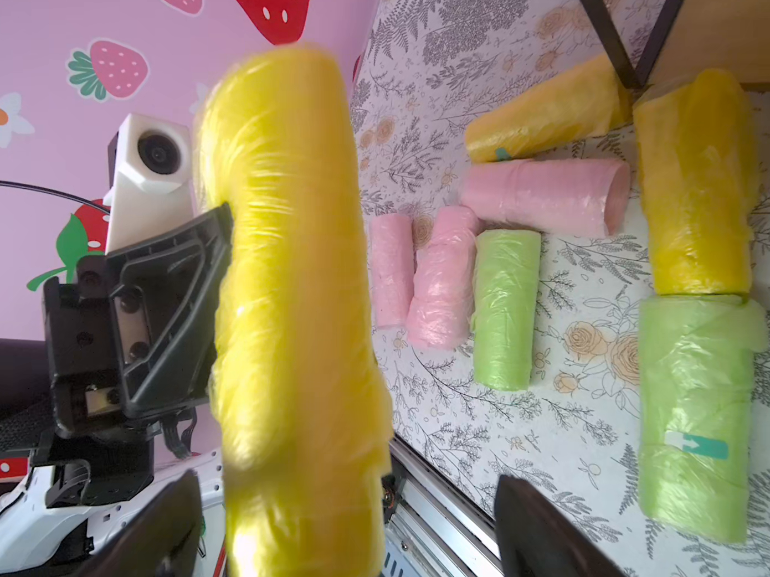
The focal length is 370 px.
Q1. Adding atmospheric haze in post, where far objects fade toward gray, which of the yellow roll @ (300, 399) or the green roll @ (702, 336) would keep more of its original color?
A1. the yellow roll

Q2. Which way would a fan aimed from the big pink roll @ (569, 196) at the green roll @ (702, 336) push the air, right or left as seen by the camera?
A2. right

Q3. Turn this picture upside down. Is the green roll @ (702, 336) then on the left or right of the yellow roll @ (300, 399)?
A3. left

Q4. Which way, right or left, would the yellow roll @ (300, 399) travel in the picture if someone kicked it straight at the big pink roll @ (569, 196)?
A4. right

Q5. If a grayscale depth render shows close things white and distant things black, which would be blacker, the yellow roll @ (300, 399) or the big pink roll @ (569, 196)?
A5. the big pink roll

